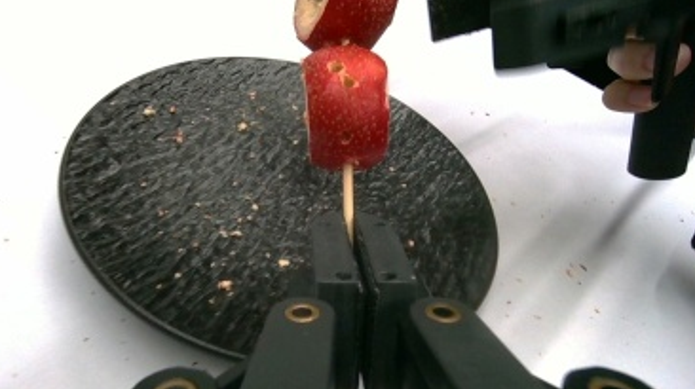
Work out how far the black textured plate at column 194, row 192 is from the camera's viewpoint. [cm] Leave out the unit.
19.4

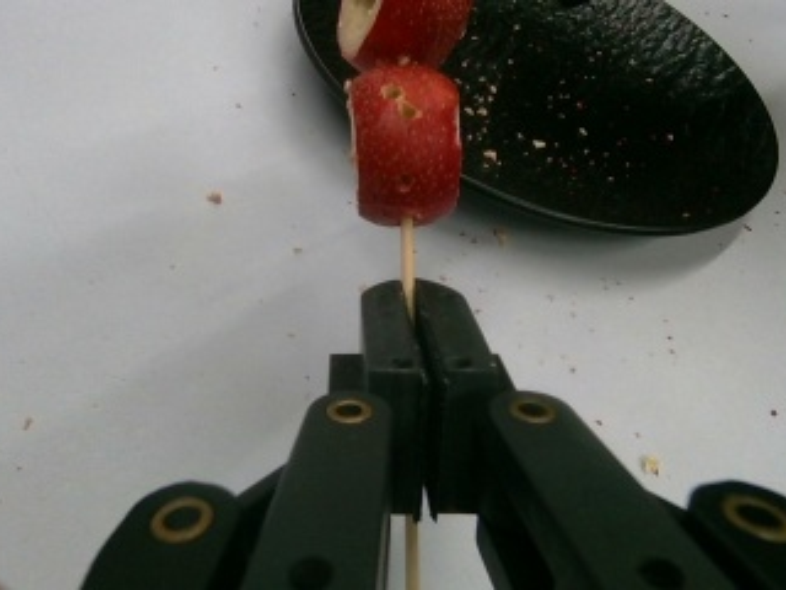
Work out how far the black textured plate at column 617, row 129 is from the camera's viewpoint. [cm] Leave out the unit.
22.3

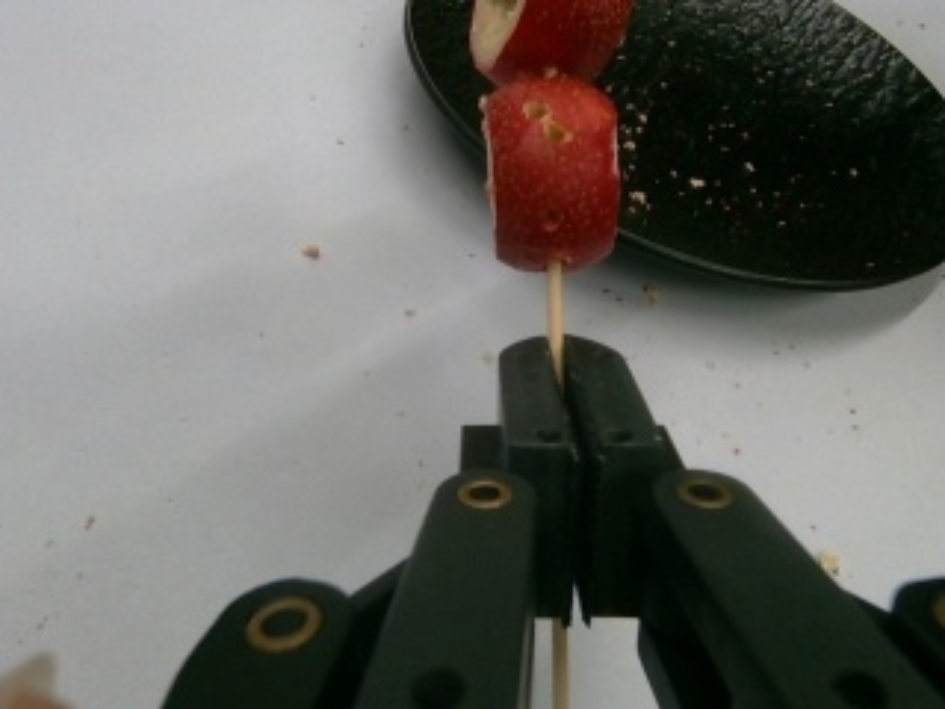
Work out how far the red fruit slice at column 550, row 116 is from the camera's viewpoint. [cm] Leave out the unit.
9.1

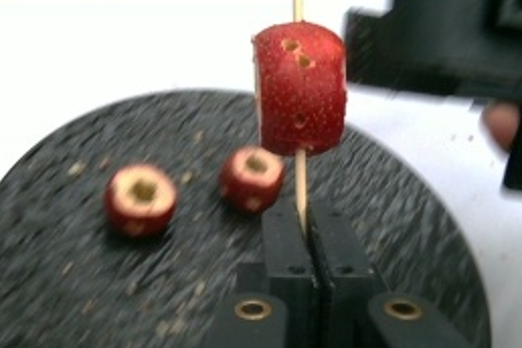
Work out how far the black textured plate at column 90, row 300 is from the camera's viewpoint. [cm] Leave out the unit.
16.2

